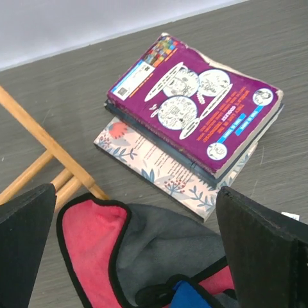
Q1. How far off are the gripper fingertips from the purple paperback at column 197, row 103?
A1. 24.3 centimetres

